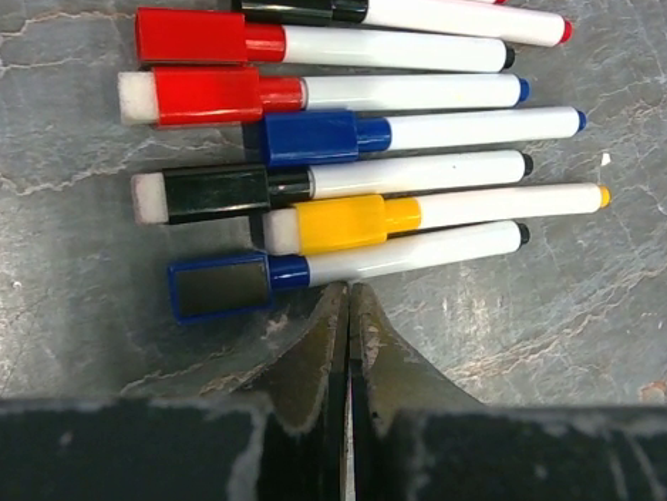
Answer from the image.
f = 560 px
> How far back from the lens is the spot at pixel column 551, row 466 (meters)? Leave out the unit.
0.032
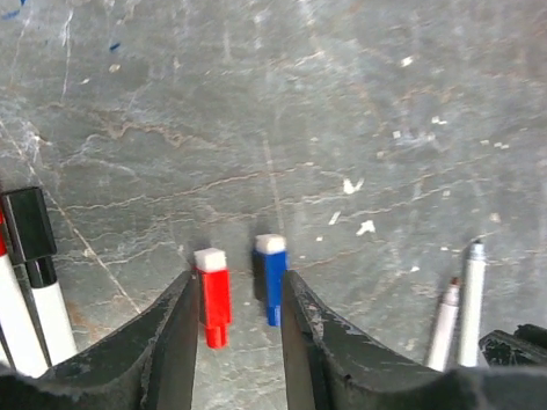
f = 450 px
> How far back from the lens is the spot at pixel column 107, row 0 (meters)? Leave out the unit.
0.161
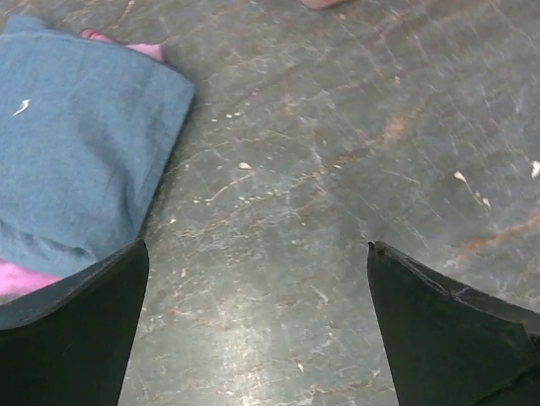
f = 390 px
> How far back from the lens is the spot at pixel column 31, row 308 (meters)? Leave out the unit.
0.081
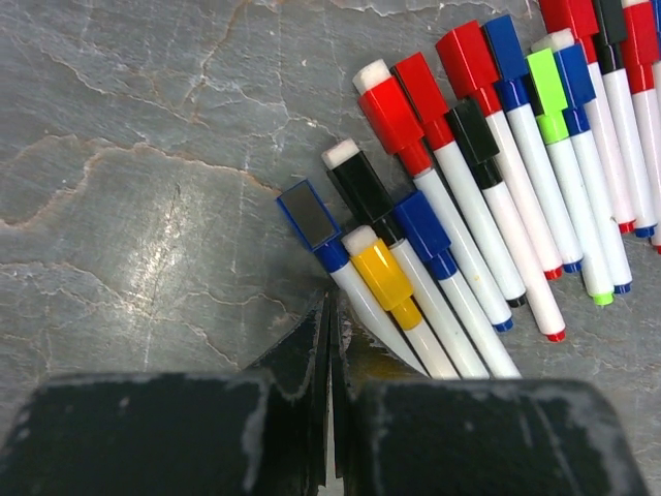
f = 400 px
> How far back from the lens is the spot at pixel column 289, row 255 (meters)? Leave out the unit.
0.149
